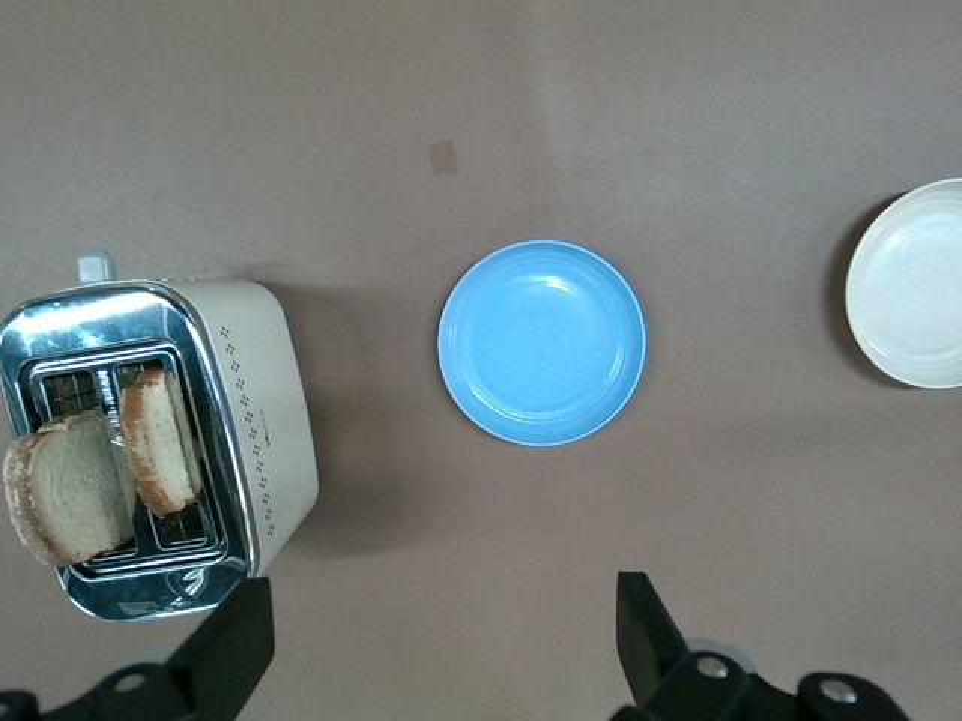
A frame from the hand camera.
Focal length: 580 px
Give the vector from the gripper fingertips to the toaster in cm, in the camera frame with x right, y down, z forward.
=> (-27.4, -7.7, 23.5)
Using camera axes x right, y down, z forward, what displacement in cm would take the gripper's fingertips to the bread slice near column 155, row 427?
=> (-20.7, -2.2, 21.6)
